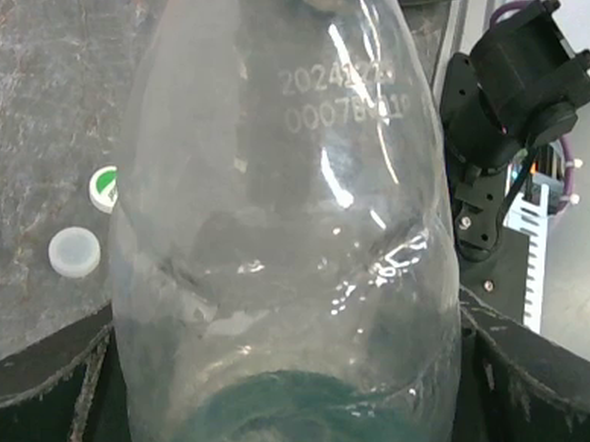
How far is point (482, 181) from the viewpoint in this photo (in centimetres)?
50.9

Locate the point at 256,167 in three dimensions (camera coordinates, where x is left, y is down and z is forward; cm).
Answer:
(0.5, -0.7, 7.6)

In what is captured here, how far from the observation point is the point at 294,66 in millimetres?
76

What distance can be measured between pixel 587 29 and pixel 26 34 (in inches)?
16.13

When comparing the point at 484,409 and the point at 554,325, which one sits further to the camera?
the point at 554,325

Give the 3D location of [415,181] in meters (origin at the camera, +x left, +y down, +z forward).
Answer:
(-0.017, -0.006, 0.083)

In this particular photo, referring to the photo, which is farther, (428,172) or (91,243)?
(91,243)

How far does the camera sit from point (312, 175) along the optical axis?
7.6 centimetres

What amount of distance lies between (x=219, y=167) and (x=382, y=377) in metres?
0.035

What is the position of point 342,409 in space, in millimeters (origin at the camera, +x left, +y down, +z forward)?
(-6, 25, 79)

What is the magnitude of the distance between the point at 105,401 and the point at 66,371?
0.48 inches

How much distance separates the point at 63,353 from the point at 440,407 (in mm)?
57

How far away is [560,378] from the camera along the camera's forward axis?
80mm

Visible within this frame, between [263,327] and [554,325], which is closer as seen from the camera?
[263,327]

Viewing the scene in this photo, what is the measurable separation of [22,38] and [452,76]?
0.370 metres

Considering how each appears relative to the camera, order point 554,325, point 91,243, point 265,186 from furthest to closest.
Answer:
point 554,325, point 91,243, point 265,186

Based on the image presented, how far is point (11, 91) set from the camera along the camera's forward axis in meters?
0.439

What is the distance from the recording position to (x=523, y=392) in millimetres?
79

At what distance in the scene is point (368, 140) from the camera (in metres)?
0.079

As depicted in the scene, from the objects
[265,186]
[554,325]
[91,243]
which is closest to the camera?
[265,186]

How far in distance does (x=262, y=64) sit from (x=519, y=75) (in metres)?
0.375

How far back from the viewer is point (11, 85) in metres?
0.441

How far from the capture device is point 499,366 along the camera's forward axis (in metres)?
0.088
